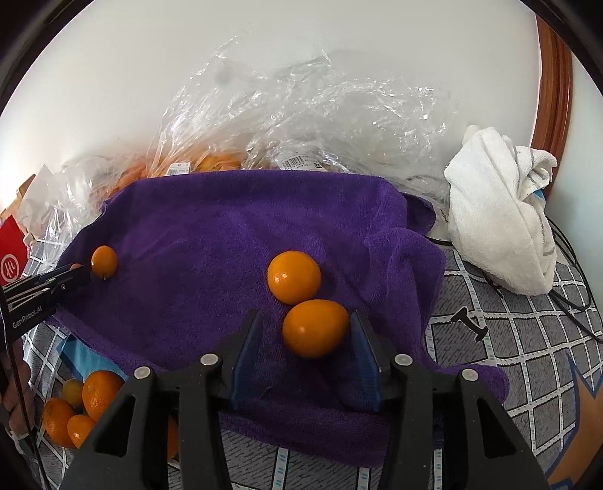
- Which vertical rule-of-thirds line is the white cloth located at (x=499, y=230) farther from: right or left?
- Left
- Reading the photo left to right like a line of English text, do you come to the towel located at (x=195, y=242) after or before the photo's centre?
- Before
